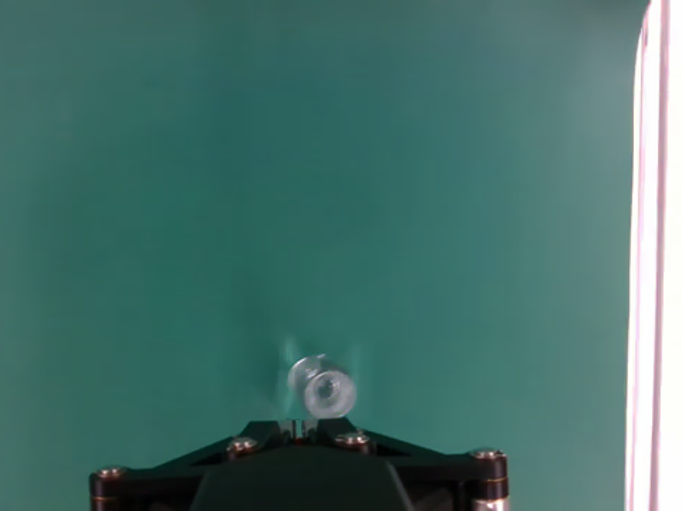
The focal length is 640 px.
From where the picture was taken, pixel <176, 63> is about 21.3 inches away.
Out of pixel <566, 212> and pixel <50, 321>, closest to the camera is pixel <50, 321>.
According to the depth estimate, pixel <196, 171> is 21.3 inches from the camera.
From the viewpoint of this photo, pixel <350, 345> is 22.1 inches away.
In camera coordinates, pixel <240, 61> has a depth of 21.7 inches.
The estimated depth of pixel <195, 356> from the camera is 21.1 inches.
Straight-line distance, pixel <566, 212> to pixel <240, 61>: 12.6 inches.
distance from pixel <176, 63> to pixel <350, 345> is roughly 11.2 inches
